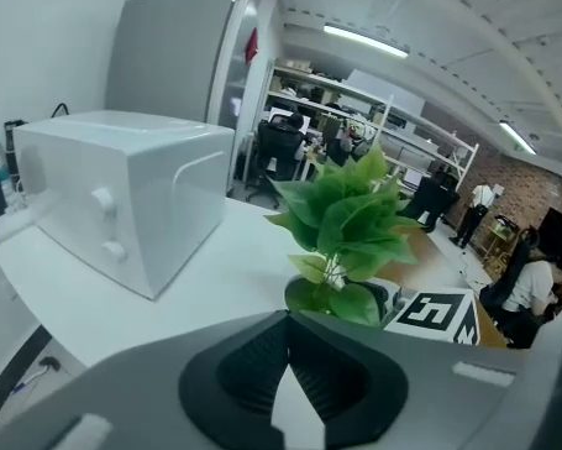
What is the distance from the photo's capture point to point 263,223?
0.564m

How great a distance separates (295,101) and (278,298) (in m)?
3.130

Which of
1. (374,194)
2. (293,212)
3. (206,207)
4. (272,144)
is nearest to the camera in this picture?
(374,194)

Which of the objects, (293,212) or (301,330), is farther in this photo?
(293,212)

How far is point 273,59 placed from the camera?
7.219 ft

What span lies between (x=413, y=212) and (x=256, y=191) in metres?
2.074

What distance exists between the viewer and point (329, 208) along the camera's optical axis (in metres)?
0.172

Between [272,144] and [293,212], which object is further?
[272,144]

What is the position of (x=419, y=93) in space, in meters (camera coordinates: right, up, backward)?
(2.587, 2.492, -2.550)

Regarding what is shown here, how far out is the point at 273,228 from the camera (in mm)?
556

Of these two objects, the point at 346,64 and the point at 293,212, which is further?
the point at 346,64

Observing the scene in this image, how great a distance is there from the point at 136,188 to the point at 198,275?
0.730 feet

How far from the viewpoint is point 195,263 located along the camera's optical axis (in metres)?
0.369

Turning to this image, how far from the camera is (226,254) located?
1.372 ft

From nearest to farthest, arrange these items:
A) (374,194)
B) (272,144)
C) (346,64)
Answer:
(374,194)
(272,144)
(346,64)

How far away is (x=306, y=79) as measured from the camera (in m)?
2.490

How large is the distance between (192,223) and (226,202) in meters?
0.282

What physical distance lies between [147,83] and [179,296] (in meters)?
0.761

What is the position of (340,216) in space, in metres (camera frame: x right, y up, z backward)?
(0.057, 0.008, -0.173)

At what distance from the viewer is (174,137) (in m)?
0.220

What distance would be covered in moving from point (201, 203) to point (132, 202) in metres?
0.177

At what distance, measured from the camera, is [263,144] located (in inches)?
73.21

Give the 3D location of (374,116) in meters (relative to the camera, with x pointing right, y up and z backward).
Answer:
(1.513, 1.763, -2.566)
